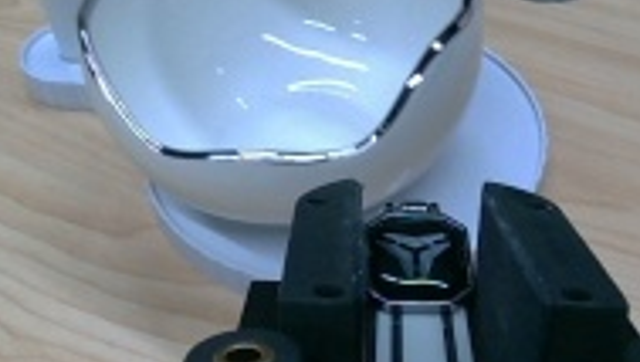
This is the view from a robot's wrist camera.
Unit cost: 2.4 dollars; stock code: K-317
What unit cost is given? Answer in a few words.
2.4 dollars
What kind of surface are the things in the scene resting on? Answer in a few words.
A light wood-grain surface
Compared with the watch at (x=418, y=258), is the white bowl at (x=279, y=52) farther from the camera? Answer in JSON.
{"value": true}
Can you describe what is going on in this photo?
A black gripper holds a small item with a shiny black, silver-edged face, which looks like a watch. Behind it is a white bowl with a wavy silver rim, resting on a round white base. Everything is on or above a light wood-grain surface.
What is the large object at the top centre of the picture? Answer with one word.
Bowl
